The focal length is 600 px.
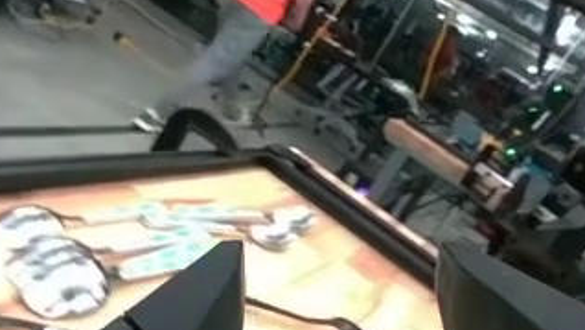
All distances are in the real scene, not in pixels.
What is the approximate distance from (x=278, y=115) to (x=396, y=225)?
13.353ft

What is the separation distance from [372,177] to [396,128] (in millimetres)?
731

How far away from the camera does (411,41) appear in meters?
4.899

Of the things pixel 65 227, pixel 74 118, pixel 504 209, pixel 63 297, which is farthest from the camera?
pixel 74 118

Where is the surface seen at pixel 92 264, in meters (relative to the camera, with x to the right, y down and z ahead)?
(-0.131, 0.065, 0.391)

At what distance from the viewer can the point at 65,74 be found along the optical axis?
3287mm

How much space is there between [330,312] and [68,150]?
2.206 m

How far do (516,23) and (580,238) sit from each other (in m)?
4.700

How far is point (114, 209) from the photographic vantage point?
0.501 m

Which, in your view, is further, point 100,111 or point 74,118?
point 100,111

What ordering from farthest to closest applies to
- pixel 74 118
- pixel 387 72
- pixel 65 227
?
pixel 387 72 → pixel 74 118 → pixel 65 227

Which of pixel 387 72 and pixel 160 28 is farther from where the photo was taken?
pixel 160 28

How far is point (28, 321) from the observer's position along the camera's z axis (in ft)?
1.081

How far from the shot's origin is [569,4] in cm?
474.5

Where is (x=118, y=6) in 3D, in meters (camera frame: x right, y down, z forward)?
(-1.571, -1.428, 5.357)

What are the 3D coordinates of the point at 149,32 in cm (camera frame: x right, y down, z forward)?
(-125.1, -116.0, 520.8)

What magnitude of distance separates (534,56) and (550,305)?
5.206 m

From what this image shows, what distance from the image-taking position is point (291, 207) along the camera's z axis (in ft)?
2.430

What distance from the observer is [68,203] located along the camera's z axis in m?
0.469

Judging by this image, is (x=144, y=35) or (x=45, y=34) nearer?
(x=45, y=34)

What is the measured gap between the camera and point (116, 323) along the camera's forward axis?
0.073m

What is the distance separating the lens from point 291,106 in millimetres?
5341

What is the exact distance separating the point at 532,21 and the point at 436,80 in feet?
2.924
